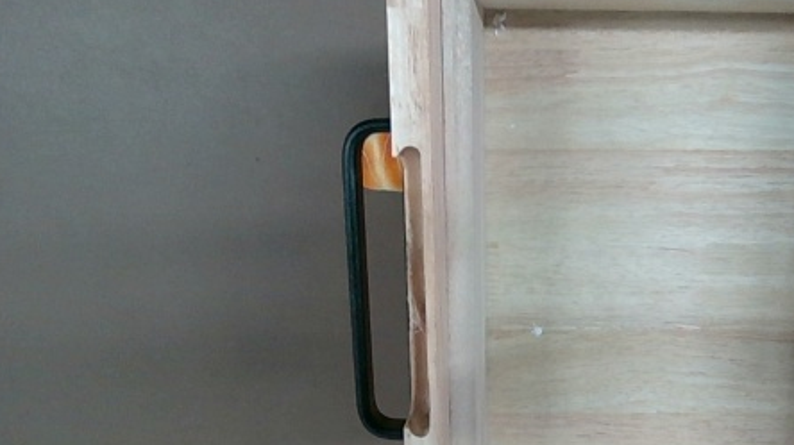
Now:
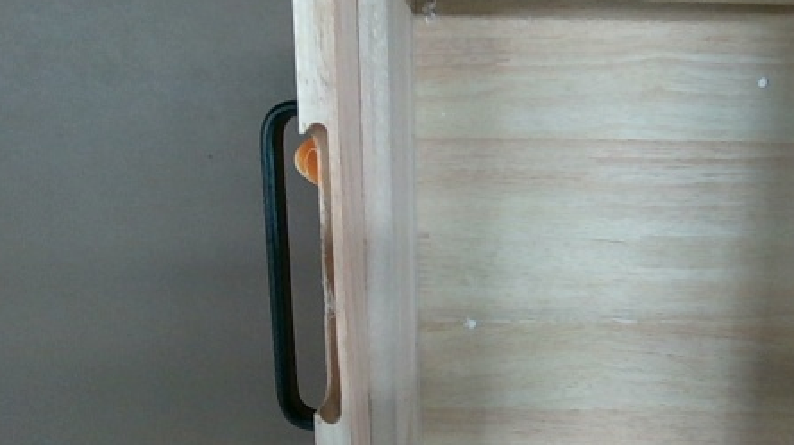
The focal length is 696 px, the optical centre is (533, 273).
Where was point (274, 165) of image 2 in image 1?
[355, 183]
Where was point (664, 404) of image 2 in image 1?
[725, 407]
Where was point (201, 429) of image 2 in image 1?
[250, 427]
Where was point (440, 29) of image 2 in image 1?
[510, 42]
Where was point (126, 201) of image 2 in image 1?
[174, 204]
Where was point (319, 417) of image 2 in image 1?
[408, 431]
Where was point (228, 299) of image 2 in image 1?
[275, 299]
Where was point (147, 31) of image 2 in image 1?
[193, 35]
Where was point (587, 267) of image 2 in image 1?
[652, 274]
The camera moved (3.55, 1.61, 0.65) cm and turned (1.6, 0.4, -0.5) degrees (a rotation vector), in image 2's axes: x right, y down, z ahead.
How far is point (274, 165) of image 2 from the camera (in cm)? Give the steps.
Match in image 1: (355, 183)
Lens distortion: small
With the camera's turn undone = (355, 183) rotated by (-1.6, -0.4, 0.5) degrees = (351, 201)
Shift in x = 351 − 274 = 77 px
Pixels from centre = 351 − 533 = -182 px
Depth = (focal length × move right − pixels from centre × move ahead) ÷ shift = (696 × 3.55 − (-182) × 0.65) ÷ 77 = (2470.8 − (-118.3)) ÷ 77 = 2589.1 ÷ 77 = 33.6 cm
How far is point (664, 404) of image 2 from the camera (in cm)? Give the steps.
Match in image 1: (725, 407)
Lens distortion: small
With the camera's turn undone = (725, 407) rotated by (-1.6, -0.4, 0.5) degrees = (720, 429)
Shift in x = 720 − 664 = 56 px
Pixels from centre = 720 − 533 = 187 px
Depth = (focal length × move right − pixels from centre × move ahead) ÷ shift = (696 × 3.55 − 187 × 0.65) ÷ 56 = (2470.8 − 121.55) ÷ 56 = 2349.25 ÷ 56 = 42.0 cm
